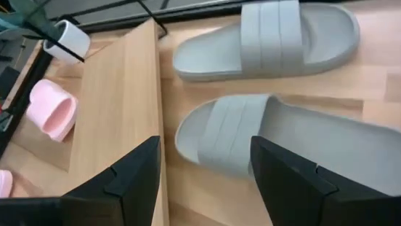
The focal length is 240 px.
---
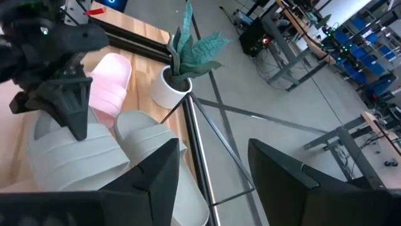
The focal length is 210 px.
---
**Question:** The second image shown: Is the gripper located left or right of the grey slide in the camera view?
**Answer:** right

